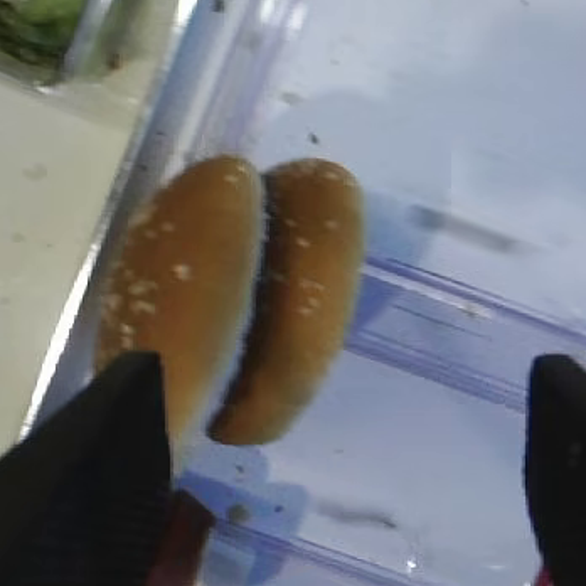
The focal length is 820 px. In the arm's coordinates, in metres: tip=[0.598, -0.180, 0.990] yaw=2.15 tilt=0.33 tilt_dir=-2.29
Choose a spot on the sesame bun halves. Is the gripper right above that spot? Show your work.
Sesame bun halves: pixel (234, 300)
Spot straight below the gripper: (388, 252)
Error right in the image ≈ -0.032 m
Error up in the image ≈ 0.003 m
Image right, in the arm's axes = (cos(yaw), sin(yaw)) = (cos(2.15), sin(2.15)) = (-0.547, 0.837)
Image up, in the arm's axes = (-sin(yaw), cos(yaw)) = (-0.837, -0.547)
Move = error right × image right + error up × image up = -0.032 × (-0.547, 0.837) + 0.003 × (-0.837, -0.547) = (0.015, -0.028) m
Goal = tip + move = (0.598, -0.180) + (0.015, -0.028) = (0.613, -0.208) m
Distance to move = √(0.015² + (-0.028)²) = 0.032 m
Lined up (within 0.02 m)? 0.032 ≥ 0.02, so no
